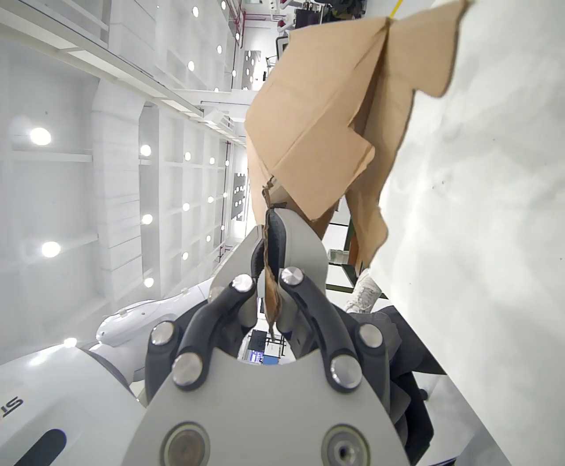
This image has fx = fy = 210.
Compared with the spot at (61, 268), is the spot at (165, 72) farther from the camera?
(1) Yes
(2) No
1
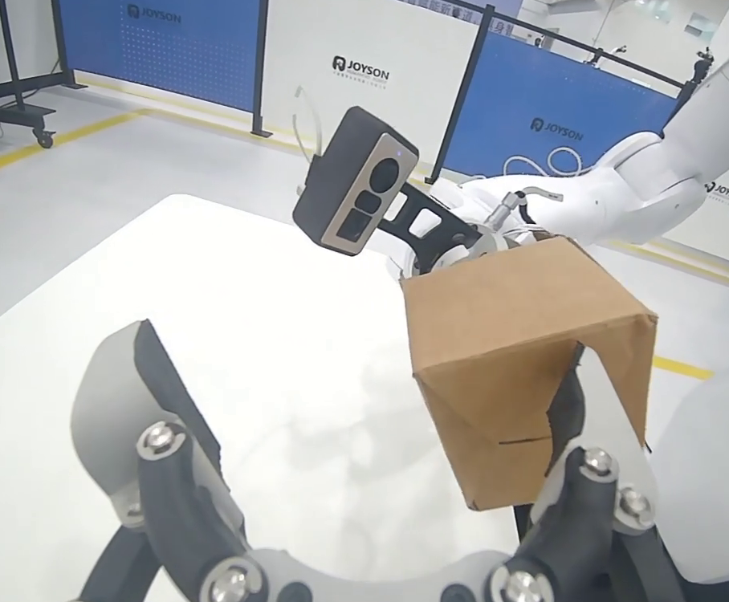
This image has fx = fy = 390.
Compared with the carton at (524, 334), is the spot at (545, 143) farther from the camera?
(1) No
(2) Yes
2
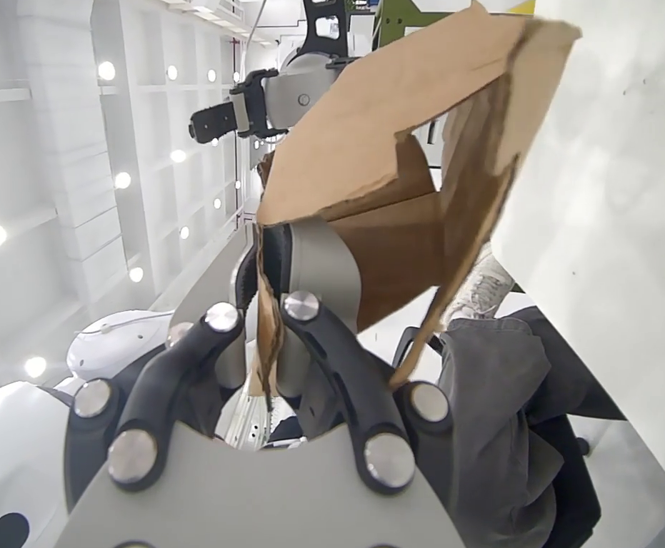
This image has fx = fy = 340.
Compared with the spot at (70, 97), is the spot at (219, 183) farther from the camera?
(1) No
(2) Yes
2
